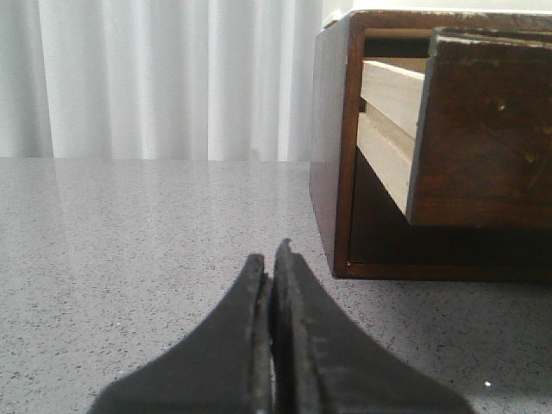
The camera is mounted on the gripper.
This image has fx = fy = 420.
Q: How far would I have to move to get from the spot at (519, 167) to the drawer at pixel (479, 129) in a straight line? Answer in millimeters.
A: Somewhere around 24 mm.
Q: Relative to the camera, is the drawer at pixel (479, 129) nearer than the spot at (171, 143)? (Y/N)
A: Y
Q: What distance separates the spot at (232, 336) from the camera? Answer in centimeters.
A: Around 7.4 cm.
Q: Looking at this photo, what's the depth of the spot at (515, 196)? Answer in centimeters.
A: I'd say 17.7 cm.
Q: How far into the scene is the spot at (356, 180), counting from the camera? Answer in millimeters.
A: Depth: 332 mm.
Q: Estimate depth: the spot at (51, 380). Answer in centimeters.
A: Maybe 24.0 cm.
